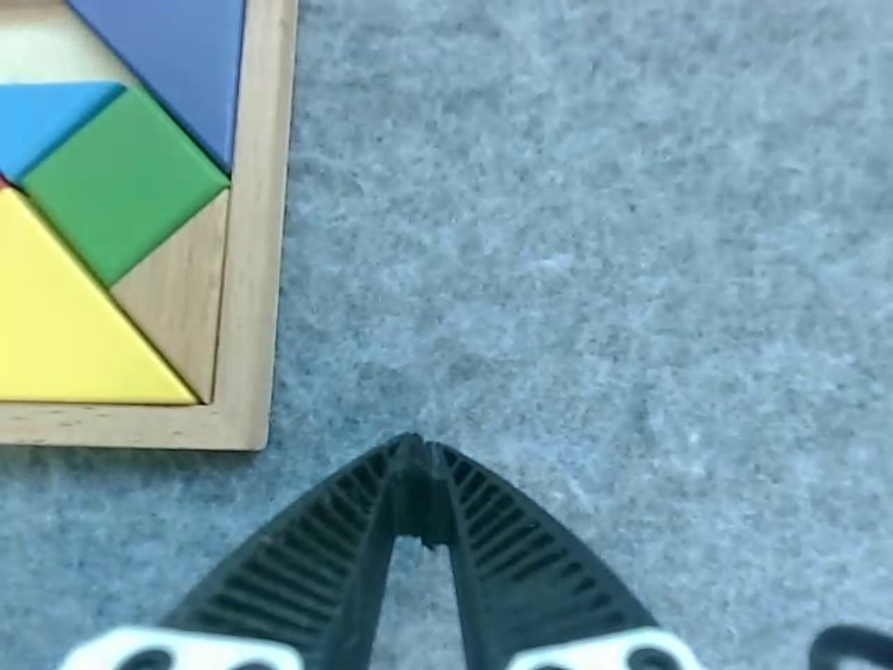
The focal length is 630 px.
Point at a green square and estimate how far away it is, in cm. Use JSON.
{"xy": [124, 182], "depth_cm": 14.1}
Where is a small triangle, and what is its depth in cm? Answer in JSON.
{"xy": [173, 300], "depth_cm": 13.8}
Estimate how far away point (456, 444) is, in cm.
13.8
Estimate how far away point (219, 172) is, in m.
0.14
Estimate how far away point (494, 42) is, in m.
0.15
